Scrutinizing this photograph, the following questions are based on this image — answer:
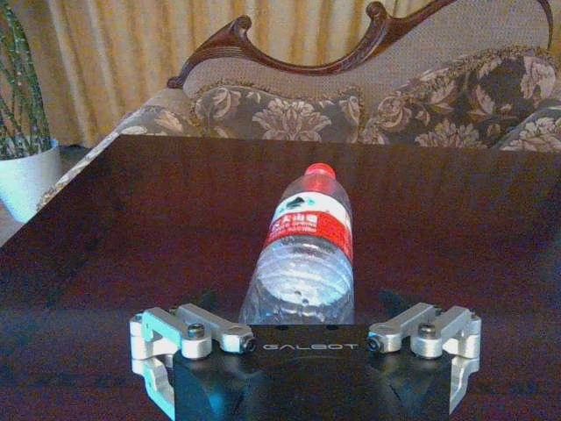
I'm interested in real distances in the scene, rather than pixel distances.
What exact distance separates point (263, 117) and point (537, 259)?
119.6 centimetres

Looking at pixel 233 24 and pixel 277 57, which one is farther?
pixel 277 57

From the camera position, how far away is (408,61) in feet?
4.96

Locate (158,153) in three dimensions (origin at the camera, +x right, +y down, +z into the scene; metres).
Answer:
(-0.164, -0.080, 0.454)

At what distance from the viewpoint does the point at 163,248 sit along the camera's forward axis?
0.30 m

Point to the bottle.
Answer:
[306,251]

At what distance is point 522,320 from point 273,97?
130.9 centimetres

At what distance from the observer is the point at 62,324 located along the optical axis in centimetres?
23.0

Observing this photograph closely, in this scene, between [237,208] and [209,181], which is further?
[209,181]

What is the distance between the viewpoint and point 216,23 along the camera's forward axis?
1923mm

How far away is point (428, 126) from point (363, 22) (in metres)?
0.89

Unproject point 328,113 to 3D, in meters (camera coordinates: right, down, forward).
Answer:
(0.188, -0.420, 1.431)

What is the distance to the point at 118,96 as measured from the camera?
6.946 ft

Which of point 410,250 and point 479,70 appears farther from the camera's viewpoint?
point 479,70

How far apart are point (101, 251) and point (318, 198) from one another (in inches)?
7.46

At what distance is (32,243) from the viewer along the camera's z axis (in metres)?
0.29

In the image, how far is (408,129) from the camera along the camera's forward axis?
1.39m

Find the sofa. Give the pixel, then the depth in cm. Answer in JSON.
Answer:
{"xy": [369, 104], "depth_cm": 150.0}

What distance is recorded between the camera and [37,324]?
230mm
